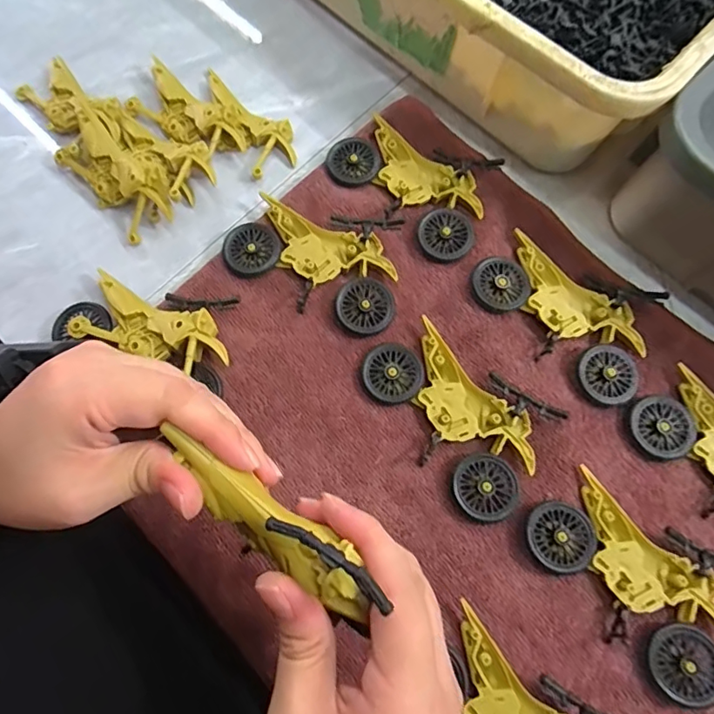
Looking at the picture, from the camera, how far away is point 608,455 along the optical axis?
1.138 feet

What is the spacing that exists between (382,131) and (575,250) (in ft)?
0.52

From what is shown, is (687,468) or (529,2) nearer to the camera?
(687,468)

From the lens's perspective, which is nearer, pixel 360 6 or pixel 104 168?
pixel 104 168

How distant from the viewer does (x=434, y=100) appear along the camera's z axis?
0.42 metres

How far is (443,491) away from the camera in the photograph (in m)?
0.33

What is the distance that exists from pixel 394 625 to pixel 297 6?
0.46 meters

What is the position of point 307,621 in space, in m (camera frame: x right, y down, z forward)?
(-0.018, 0.092, 0.192)

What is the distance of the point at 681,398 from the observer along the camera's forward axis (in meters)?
0.36

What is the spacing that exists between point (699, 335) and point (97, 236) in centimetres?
41.2

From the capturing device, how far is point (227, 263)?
346 mm

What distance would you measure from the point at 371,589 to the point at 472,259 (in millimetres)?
245

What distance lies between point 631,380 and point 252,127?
0.998 feet

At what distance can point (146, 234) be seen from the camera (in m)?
0.35

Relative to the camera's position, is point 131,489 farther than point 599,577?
No

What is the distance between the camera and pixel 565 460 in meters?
0.34

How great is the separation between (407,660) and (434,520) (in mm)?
145

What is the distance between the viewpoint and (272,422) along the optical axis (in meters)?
0.33

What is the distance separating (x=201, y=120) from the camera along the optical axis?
366mm

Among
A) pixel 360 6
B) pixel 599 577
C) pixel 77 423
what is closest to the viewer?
pixel 77 423

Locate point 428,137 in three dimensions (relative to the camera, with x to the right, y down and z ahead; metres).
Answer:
(0.051, -0.161, 0.388)

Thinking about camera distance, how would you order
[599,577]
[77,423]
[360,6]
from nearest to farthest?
[77,423]
[599,577]
[360,6]

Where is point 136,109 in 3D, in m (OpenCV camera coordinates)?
(-0.167, -0.187, 0.374)
